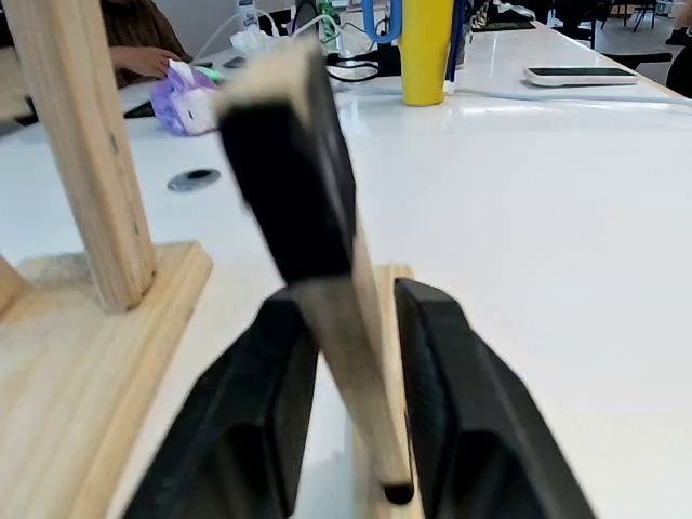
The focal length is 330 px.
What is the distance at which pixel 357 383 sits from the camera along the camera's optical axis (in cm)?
7.8

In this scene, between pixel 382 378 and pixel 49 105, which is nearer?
pixel 382 378

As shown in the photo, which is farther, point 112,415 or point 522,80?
point 522,80

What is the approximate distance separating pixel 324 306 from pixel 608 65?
0.807m

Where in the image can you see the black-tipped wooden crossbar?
(323, 282)

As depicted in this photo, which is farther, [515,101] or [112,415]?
[515,101]

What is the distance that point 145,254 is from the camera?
19.3 cm

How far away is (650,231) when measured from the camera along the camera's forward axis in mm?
233

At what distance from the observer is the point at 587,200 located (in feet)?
0.893

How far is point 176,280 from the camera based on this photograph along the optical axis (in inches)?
8.15

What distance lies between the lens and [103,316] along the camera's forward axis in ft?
0.617

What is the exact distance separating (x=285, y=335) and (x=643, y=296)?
22.1cm

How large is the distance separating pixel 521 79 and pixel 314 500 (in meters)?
0.690

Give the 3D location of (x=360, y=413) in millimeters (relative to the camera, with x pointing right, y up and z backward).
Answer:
(3, -36, -85)

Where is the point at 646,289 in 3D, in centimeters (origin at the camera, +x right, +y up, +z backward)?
(17.6, -0.8, -19.5)

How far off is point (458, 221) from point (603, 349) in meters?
0.137

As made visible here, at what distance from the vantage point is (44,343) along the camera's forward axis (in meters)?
0.176

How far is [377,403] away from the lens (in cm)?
8.3
